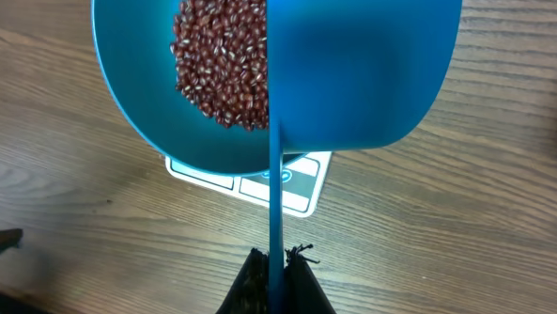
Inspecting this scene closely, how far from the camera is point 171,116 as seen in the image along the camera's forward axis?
22.2 centimetres

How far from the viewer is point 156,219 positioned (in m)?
0.344

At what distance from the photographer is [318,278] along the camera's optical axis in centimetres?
31.4

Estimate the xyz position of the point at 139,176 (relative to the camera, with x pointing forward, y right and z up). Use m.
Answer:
(0.334, -0.151, -0.021)

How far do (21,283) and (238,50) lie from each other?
18.66 inches

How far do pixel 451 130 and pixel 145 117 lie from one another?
0.237 metres

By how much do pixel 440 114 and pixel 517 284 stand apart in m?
0.172

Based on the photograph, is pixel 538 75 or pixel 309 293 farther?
pixel 538 75

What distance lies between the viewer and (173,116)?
0.223 m

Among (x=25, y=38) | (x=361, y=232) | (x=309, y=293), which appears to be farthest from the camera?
(x=25, y=38)

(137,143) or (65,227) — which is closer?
(137,143)

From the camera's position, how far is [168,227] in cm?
34.3

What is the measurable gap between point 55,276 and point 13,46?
29.3 centimetres

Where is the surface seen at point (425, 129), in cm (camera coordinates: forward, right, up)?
(25.3, 12.3, 2.3)

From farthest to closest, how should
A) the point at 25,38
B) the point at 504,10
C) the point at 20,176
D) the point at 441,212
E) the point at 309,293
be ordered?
the point at 20,176, the point at 25,38, the point at 441,212, the point at 504,10, the point at 309,293

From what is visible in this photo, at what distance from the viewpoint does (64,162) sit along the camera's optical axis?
0.355 m

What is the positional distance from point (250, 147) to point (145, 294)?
28.2 cm

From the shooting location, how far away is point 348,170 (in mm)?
278

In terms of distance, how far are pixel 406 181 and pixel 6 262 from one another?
0.534 metres

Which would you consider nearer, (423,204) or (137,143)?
(423,204)

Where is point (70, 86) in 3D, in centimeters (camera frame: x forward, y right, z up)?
(32.5, -22.0, 7.4)

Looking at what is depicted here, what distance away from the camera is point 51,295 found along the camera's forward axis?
0.427 meters

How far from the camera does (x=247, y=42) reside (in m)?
0.214
